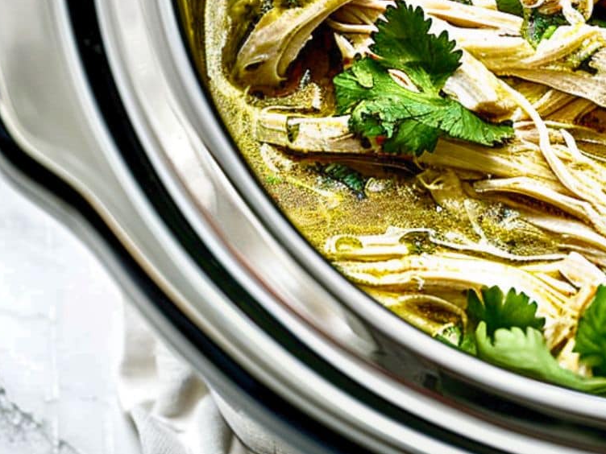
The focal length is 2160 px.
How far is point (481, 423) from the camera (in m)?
0.459
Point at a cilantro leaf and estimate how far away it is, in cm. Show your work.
Location: (410, 101)
Edges: (371, 43), (479, 145)
Size in pixels = √((479 − 371)² + (145 − 43)²) = 149 px
Physical size ≈ 3.9 cm
Depth = focal length × physical size / size in pixels = 2160 × 3.9 / 149 = 56.5 cm
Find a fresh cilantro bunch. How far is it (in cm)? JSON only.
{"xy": [593, 337], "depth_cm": 50.6}
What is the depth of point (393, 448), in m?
0.456
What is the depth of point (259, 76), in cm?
57.9
